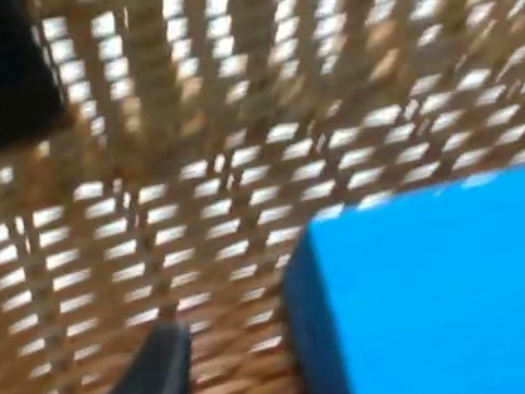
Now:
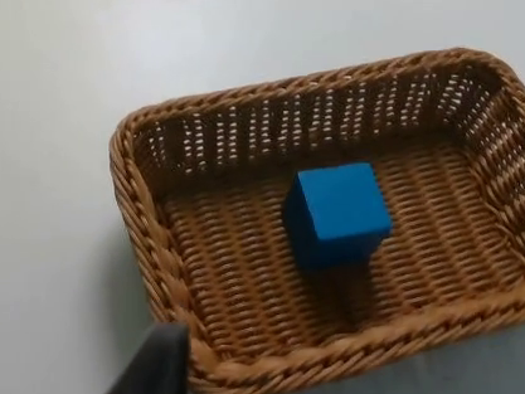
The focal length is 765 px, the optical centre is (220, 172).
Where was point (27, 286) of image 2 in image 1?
out of view
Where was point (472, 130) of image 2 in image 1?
out of view
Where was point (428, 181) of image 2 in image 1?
out of view
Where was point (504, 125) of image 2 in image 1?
out of view
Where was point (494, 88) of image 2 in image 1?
out of view
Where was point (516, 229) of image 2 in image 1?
out of view
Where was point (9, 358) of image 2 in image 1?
out of view
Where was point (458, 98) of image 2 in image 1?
out of view
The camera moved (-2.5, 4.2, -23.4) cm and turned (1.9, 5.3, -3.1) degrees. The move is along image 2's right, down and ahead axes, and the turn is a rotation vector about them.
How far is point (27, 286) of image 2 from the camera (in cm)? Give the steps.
Same point in image 1: out of view, so can't triangulate
Depth ≈ 48.9 cm
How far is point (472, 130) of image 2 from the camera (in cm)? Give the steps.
Same point in image 1: out of view, so can't triangulate
Depth ≈ 57.8 cm
